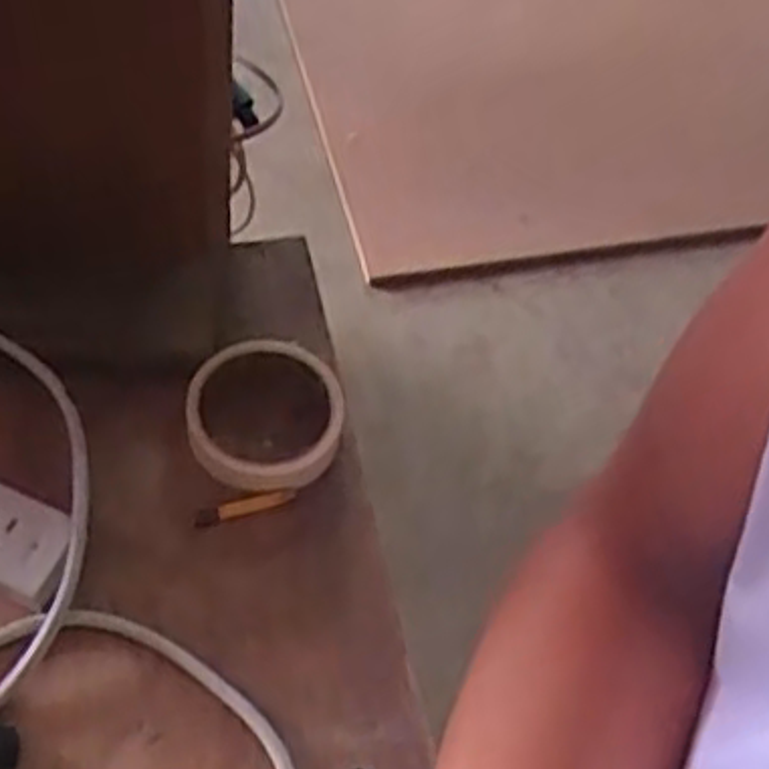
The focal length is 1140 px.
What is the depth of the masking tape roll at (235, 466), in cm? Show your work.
Edge pixels: (184, 416), (345, 416)
True span: about 9.1 cm
Span in pixels = 345 - 184 = 161 px
Distance from the camera = focal length * true span / span in pixels = 1140 * 9.1 / 161 = 64.4 cm
